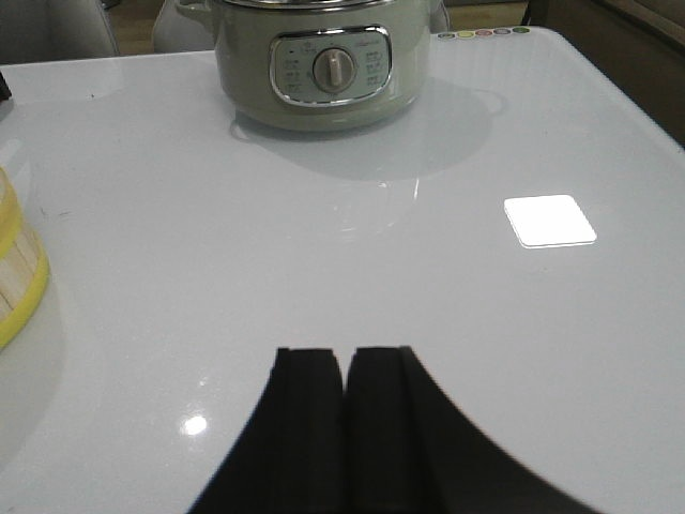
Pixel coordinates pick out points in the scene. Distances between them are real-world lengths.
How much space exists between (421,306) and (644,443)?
6.20 inches

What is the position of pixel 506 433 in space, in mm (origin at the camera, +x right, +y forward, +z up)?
(100, 316, -112)

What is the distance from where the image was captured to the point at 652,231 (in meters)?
0.447

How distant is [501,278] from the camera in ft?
1.340

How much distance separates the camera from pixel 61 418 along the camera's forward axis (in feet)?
1.107

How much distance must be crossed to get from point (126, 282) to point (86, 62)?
1.684 ft

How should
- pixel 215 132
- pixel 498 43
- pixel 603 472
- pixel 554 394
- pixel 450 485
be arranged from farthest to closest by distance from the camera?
pixel 498 43, pixel 215 132, pixel 554 394, pixel 603 472, pixel 450 485

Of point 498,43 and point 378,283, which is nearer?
point 378,283

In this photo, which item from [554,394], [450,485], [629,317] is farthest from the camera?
[629,317]

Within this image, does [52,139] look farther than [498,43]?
No

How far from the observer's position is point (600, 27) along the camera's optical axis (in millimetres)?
1329

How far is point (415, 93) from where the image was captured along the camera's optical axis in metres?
0.604

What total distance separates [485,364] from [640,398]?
94 millimetres

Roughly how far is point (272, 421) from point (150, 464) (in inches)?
10.31

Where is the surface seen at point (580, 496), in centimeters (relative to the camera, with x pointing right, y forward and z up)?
(13.0, 28.7, -13.6)

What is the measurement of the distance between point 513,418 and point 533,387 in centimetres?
2.8

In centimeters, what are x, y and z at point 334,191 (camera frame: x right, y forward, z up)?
(-0.4, 50.6, 5.1)

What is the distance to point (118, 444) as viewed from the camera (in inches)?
12.65

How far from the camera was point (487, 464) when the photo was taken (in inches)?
3.05

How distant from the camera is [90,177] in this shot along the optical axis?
1.812 feet

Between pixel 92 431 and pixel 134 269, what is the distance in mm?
146

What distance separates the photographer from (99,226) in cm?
48.7

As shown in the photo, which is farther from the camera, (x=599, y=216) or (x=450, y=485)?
(x=599, y=216)
